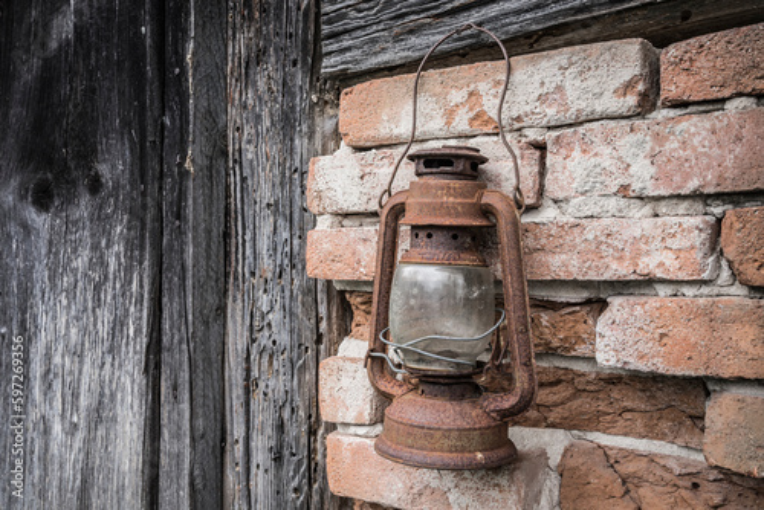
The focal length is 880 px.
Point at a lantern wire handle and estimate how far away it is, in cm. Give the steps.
Pixel: (498, 118)
Edge pixels: (381, 208), (479, 26)
Size in pixels = √((479 - 381)² + (208 - 26)²) = 207 px
Physical size ≈ 17.9 cm
Distance from the camera = focal length · physical size / size in pixels = 880 · 17.9 / 207 = 76.1 cm
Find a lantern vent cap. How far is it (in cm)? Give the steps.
Pixel: (448, 162)
Edge pixels: (407, 158), (486, 161)
Size in pixels = √((486 - 407)² + (161 - 158)²) = 79 px
Physical size ≈ 6.6 cm
Distance from the camera = focal length · physical size / size in pixels = 880 · 6.6 / 79 = 73.5 cm
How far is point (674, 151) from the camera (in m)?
0.68
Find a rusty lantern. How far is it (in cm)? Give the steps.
Pixel: (449, 315)
Edge pixels: (449, 34), (449, 468)
Size in pixels = 468 - 34 = 434 px
Physical size ≈ 35.1 cm
Distance from the camera = focal length · physical size / size in pixels = 880 · 35.1 / 434 = 71.2 cm
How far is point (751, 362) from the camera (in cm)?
65.0
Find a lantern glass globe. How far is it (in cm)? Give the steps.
Pixel: (442, 313)
Edge pixels: (428, 264), (457, 370)
Size in pixels = √((457 - 428)² + (370 - 264)²) = 110 px
Physical size ≈ 8.7 cm
Distance from the camera = focal length · physical size / size in pixels = 880 · 8.7 / 110 = 69.6 cm
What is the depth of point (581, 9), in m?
0.73
